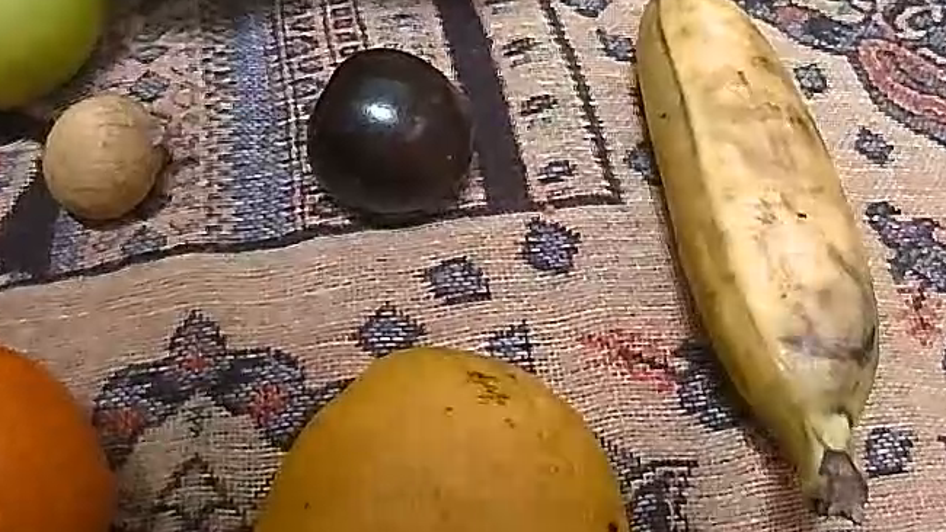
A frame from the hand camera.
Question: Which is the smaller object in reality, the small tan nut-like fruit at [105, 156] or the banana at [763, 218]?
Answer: small tan nut-like fruit

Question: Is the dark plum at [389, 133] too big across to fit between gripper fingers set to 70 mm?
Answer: No

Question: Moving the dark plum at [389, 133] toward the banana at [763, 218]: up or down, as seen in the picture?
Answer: down

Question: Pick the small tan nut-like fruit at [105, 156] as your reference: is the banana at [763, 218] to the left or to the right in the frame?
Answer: right

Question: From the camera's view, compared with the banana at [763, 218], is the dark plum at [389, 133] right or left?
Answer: left

